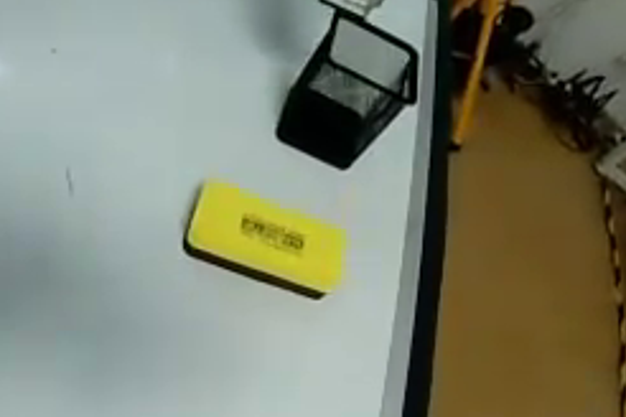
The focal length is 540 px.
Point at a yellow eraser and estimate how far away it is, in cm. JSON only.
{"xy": [240, 232], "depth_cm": 35.1}
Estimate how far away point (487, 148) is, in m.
1.99
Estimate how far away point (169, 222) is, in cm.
36.2
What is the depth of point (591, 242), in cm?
203.6
